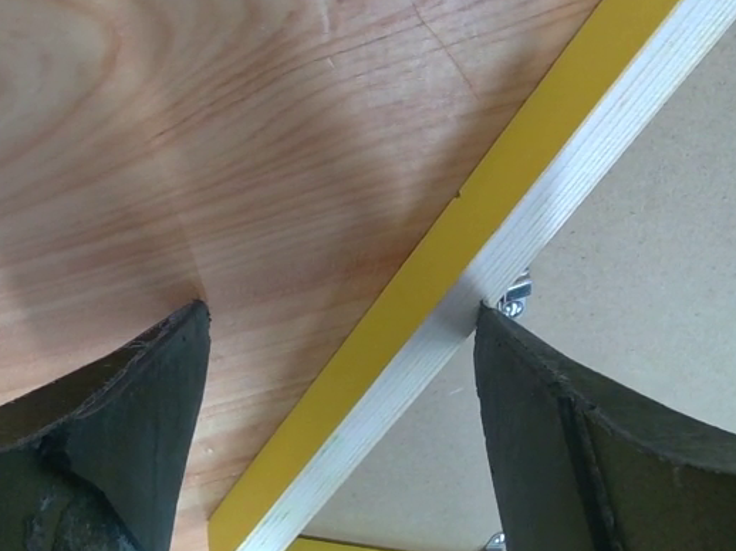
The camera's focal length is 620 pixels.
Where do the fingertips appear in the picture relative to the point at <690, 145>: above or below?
The fingertips appear below the point at <690, 145> in the picture.
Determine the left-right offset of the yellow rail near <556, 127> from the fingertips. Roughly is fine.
0.05 metres to the right, more or less.
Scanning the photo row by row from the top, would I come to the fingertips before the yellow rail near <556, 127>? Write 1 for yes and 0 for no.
0.
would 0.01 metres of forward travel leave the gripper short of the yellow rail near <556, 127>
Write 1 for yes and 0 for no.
1
